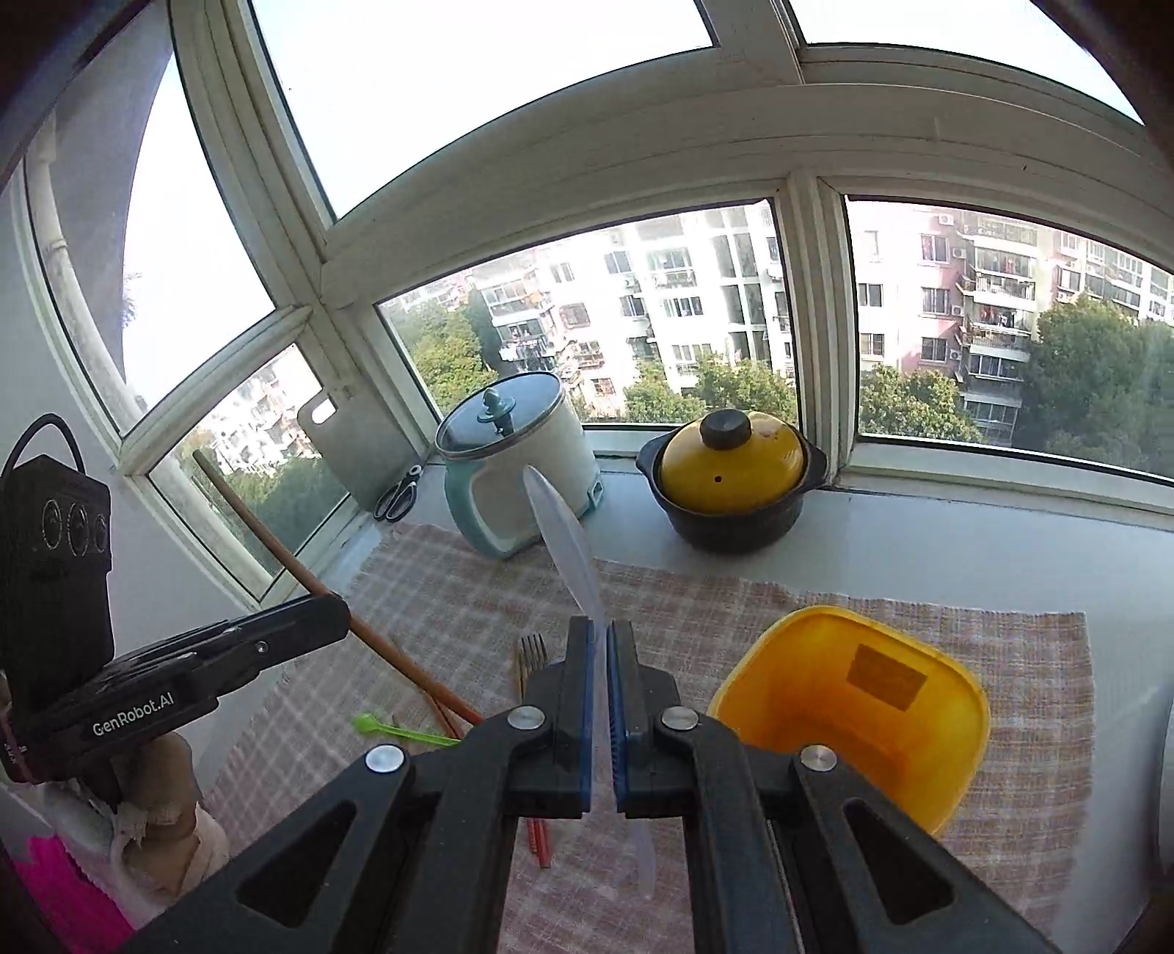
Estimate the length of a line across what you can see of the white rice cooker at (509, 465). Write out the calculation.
Real size ≈ 17.6 cm
Edge pixels: (446, 496), (582, 430)
Apparent size = √((582 − 446)² + (496 − 430)²) = 151 px
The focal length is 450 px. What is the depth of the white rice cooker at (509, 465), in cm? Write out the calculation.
Depth = focal length × real size ÷ apparent size = 450 × 17.6 ÷ 151 = 52.5 cm
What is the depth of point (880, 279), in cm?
33.2
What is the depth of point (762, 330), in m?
0.44
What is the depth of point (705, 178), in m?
0.29
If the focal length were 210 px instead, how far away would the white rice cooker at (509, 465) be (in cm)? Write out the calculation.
Depth = focal length × real size ÷ apparent size = 210 × 17.6 ÷ 151 = 24.5 cm
